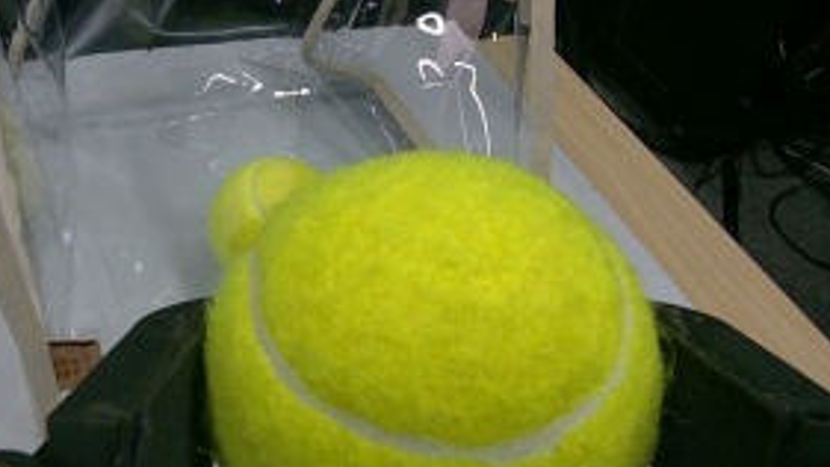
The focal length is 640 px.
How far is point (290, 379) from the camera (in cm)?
6.1
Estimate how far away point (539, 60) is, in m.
0.280
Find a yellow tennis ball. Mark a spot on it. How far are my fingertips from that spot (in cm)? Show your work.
Where the fingertips would meet: pixel (421, 352), depth ≈ 11.2 cm
Yellow tennis ball: pixel (264, 178), depth ≈ 29.3 cm
Forward = object depth − fingertip depth = 29.3 − 11.2 = 18.1 cm
Right of the fingertips ≈ -5.7 cm
Down from the fingertips ≈ -6.6 cm
Total distance = √(forward² + right² + down²) = √(18.1² + (-5.7)² + (-6.6)²) = 20.1 cm
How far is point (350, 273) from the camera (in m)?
0.061
